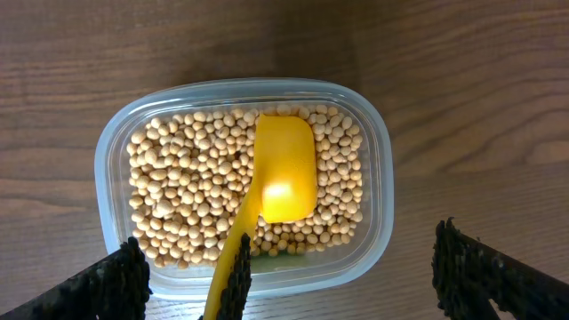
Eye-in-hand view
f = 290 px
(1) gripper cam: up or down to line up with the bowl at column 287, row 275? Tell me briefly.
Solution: The answer is down.
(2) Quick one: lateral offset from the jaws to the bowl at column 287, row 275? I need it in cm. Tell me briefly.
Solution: Looks like 0.3 cm to the right.
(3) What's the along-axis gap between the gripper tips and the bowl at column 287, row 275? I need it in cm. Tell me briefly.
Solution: About 5.1 cm.
